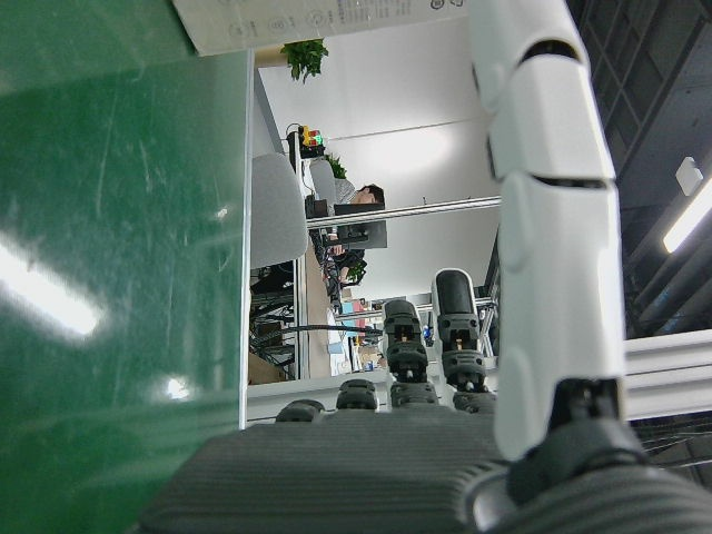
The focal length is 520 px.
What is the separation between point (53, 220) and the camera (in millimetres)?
143

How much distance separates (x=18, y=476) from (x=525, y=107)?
0.13 metres

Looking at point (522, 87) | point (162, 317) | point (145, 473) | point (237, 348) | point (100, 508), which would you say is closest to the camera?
point (522, 87)

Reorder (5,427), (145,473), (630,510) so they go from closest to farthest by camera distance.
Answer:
(630,510)
(5,427)
(145,473)

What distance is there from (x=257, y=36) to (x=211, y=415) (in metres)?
0.22

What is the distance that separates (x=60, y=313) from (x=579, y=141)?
134 mm

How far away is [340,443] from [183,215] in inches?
7.63

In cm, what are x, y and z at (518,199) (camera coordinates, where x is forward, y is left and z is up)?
(7.6, -2.4, 1.1)

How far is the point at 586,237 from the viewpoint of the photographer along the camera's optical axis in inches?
2.81

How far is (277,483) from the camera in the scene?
0.265 feet

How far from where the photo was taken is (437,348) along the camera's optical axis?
22.8 centimetres

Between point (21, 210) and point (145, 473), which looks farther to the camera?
point (145, 473)

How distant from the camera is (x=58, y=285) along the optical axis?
0.14 metres

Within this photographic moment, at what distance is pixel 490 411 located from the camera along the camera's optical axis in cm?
17.4

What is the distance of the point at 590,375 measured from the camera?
0.221 ft

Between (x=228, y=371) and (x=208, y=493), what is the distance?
8.97 inches

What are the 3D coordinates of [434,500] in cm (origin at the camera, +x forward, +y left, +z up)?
(7.6, -1.1, -3.4)

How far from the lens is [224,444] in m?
0.09

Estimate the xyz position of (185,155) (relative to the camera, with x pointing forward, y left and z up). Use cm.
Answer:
(27.2, 9.1, 6.1)

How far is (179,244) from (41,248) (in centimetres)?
11.2

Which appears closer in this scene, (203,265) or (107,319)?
(107,319)

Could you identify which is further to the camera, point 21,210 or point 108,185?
point 108,185

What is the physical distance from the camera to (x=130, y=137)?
208mm
